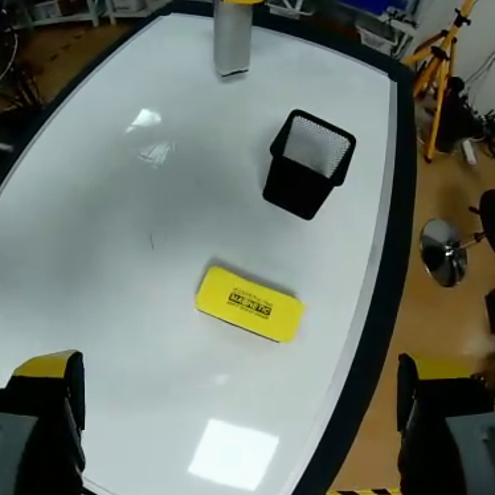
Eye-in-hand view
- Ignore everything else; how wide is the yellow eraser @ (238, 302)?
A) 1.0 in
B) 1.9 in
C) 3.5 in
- B
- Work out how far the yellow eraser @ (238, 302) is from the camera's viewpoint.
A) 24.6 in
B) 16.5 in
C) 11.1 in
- C
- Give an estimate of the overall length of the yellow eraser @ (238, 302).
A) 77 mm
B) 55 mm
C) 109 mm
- C
